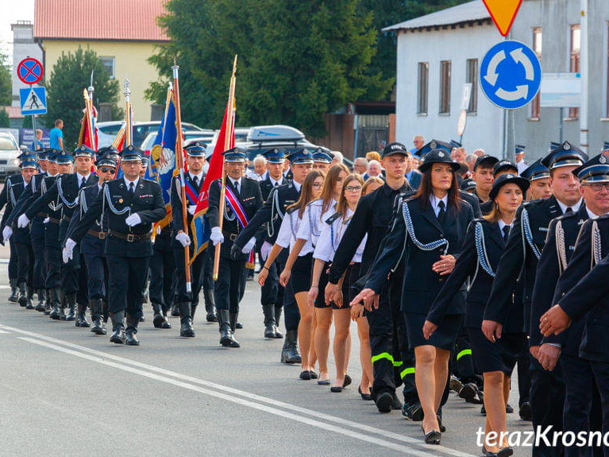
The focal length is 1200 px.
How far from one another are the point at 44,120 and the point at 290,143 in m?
38.4

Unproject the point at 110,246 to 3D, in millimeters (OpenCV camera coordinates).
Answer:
(-2136, 201, 13235)

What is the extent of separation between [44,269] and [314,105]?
3124cm

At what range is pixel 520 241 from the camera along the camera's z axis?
755cm

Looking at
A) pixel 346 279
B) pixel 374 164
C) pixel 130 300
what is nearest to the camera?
pixel 346 279

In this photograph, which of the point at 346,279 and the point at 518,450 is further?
the point at 346,279

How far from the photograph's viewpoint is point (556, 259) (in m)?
6.93

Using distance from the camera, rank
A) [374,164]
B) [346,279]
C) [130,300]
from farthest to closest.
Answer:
[374,164] > [130,300] > [346,279]

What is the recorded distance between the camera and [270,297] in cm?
1380

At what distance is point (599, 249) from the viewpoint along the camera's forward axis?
6.48 m

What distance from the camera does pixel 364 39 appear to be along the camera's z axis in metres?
46.0

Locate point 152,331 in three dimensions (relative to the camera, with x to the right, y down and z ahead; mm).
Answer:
(-1836, 1240, 14529)

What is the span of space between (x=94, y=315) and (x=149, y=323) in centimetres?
130

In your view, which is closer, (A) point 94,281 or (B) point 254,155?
(A) point 94,281

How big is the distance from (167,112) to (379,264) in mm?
7955

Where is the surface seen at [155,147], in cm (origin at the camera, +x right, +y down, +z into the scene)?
(-214, -116, 1723)

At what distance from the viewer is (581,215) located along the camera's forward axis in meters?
6.96

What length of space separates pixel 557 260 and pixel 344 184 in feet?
11.9

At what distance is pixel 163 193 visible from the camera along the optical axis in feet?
51.9

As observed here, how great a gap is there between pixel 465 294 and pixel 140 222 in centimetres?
544

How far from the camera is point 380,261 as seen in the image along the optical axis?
28.8ft

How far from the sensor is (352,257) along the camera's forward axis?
9630mm

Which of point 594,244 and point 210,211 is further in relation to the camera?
point 210,211
